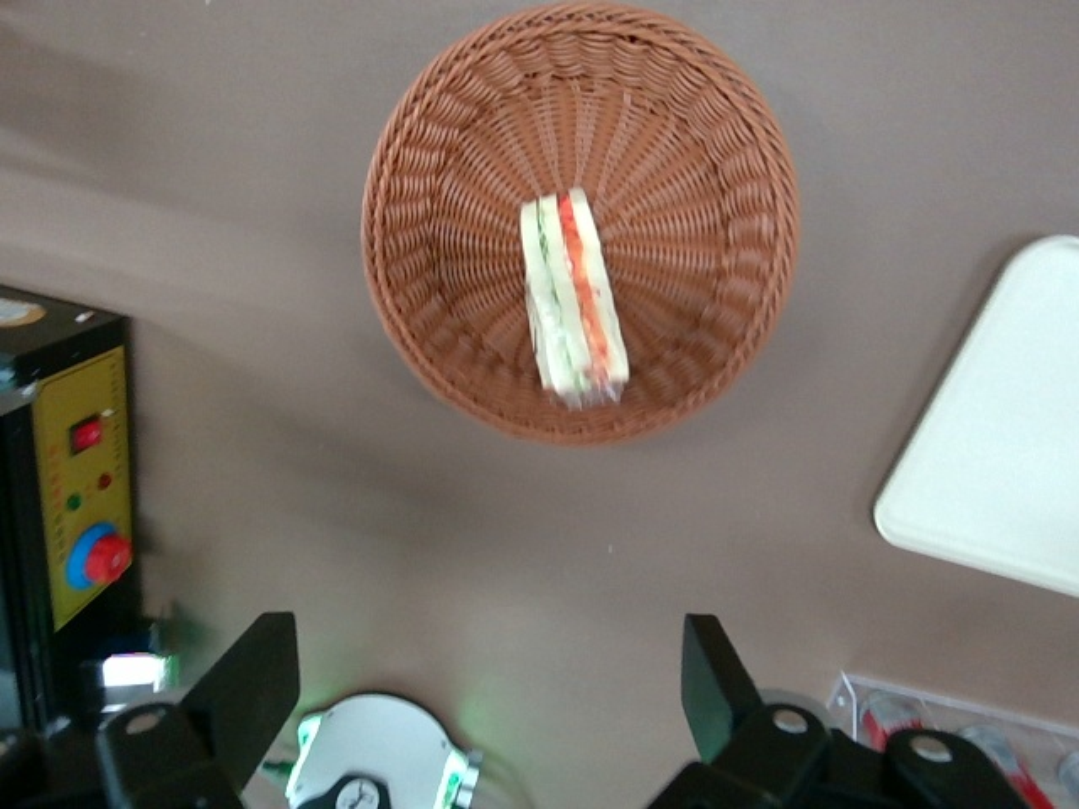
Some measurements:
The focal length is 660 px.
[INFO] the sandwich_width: 5.5 centimeters
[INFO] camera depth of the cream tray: 52.0 centimeters
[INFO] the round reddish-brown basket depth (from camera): 49.9 centimeters
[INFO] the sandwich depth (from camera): 41.5 centimeters
